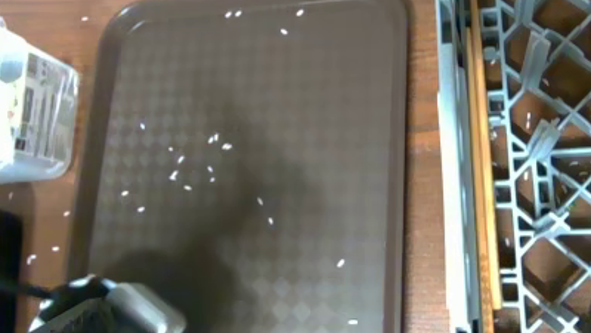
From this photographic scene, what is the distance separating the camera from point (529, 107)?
334mm

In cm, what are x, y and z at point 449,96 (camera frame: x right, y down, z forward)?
(8.8, -4.0, 26.6)

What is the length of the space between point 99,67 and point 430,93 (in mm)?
321

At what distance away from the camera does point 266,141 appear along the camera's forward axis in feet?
1.35

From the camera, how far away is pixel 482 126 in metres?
0.33

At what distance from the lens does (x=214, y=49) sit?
0.45m

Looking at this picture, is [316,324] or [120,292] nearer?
[120,292]

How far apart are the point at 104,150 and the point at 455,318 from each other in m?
0.36

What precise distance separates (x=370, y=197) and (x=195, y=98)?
7.33 inches

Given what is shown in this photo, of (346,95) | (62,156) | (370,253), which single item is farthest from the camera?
(62,156)

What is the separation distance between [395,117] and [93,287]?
0.24m

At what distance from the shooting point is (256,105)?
42.1 centimetres

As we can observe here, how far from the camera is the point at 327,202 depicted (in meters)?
0.38

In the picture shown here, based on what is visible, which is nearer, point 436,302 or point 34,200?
point 436,302

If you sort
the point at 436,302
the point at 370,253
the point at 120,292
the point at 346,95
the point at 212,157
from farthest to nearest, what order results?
the point at 212,157
the point at 346,95
the point at 370,253
the point at 436,302
the point at 120,292

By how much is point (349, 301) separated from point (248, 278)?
8.5 cm

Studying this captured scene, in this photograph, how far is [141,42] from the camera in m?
0.48

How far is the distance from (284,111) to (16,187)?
285 mm

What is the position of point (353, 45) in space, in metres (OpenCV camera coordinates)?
(0.050, -0.102, 0.399)

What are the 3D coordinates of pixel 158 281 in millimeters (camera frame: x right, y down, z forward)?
(-114, 98, 423)

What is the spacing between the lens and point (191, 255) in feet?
1.37

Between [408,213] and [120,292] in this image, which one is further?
[408,213]

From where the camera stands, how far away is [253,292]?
1.279ft
